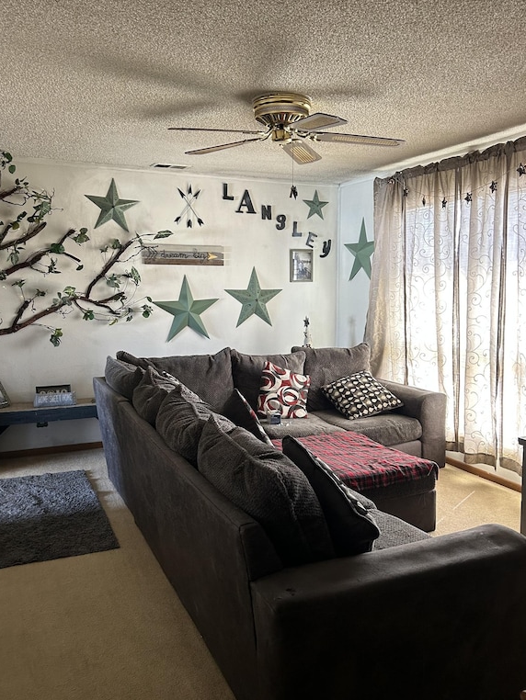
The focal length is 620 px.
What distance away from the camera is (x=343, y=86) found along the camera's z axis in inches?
120

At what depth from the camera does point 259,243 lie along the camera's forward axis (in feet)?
18.7

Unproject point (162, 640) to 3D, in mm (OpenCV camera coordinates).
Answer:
(-398, 1151, 2460)

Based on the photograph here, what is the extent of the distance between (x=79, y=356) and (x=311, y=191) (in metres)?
2.66

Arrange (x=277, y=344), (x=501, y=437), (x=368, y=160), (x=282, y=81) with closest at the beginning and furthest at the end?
(x=282, y=81), (x=501, y=437), (x=368, y=160), (x=277, y=344)

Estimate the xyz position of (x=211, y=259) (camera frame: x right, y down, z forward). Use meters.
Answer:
(-0.46, -0.81, 5.53)

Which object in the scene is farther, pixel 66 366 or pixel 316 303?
pixel 316 303

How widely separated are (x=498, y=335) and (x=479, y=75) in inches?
70.4

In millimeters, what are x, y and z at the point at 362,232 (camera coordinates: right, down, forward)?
(921, -1083, 5674)

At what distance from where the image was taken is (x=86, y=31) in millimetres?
2337

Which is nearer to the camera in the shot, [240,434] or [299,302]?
[240,434]

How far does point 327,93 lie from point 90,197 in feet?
8.42

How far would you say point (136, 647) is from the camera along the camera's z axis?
7.95 ft

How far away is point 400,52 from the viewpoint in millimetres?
2573

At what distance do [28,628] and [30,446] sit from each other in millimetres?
2662

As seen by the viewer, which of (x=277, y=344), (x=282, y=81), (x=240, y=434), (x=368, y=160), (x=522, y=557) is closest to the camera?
(x=522, y=557)

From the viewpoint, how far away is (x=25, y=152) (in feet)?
15.2

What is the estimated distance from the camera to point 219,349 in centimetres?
566

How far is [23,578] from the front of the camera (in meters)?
2.98

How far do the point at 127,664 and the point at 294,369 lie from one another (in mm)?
2677

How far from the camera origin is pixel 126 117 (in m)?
3.59

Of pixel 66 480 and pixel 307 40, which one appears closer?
pixel 307 40

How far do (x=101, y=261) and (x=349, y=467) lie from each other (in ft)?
9.60
